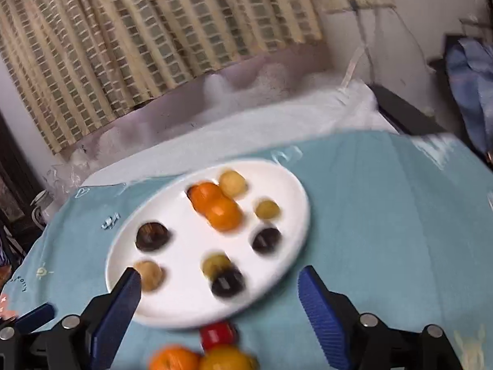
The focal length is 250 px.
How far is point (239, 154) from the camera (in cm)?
46.8
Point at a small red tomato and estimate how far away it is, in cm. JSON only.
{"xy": [221, 333], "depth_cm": 18.4}
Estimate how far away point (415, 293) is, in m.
0.135
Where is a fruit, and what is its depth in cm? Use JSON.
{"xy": [173, 368], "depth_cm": 16.1}
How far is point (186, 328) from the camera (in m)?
0.221
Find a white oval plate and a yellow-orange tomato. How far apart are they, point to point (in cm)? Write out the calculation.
White oval plate: pixel (184, 302), depth ≈ 24.3 cm
Yellow-orange tomato: pixel (223, 215), depth ≈ 28.8 cm
Difference across the image ≈ 9.6 cm
Depth difference = 28.8 − 24.3 = 4.5 cm
Straight-line distance = √(difference across the image² + depth difference²) = √(9.6² + 4.5²) = 10.6 cm
